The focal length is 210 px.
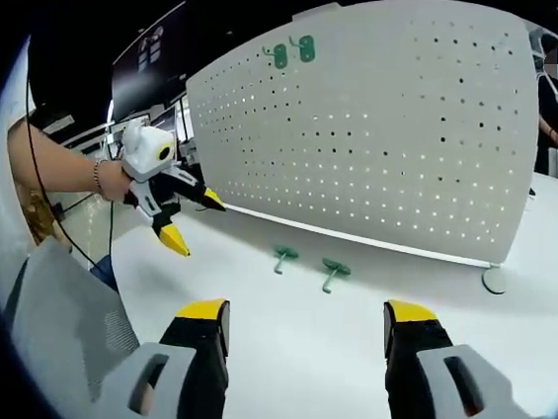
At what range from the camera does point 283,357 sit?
0.18m

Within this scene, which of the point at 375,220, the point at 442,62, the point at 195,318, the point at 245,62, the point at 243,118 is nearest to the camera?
the point at 195,318

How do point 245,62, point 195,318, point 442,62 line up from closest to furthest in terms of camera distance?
point 195,318, point 442,62, point 245,62

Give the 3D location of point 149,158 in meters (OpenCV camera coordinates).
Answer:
(-0.180, -0.067, 0.241)

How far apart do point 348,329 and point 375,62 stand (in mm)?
323

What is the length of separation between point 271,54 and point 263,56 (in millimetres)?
18

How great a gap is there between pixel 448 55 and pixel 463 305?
306 millimetres

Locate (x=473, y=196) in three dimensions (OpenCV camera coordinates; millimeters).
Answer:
(246, -16, 180)

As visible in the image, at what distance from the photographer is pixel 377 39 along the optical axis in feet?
0.57

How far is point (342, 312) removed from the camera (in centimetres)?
21.8

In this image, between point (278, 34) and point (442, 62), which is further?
point (278, 34)

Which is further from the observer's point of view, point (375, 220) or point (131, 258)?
point (131, 258)

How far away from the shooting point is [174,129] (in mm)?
734

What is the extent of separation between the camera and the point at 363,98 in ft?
0.75

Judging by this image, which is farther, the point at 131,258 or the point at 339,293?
the point at 131,258

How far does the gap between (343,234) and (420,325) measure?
29.4 cm

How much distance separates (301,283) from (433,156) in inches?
9.59

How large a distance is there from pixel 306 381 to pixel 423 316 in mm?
149

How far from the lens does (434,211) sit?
228 millimetres

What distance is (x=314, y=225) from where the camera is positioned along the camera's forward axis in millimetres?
385

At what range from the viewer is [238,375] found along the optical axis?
16.4 centimetres

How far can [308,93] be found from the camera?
27.6 centimetres

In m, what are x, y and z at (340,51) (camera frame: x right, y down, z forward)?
(0.076, -0.213, 0.214)
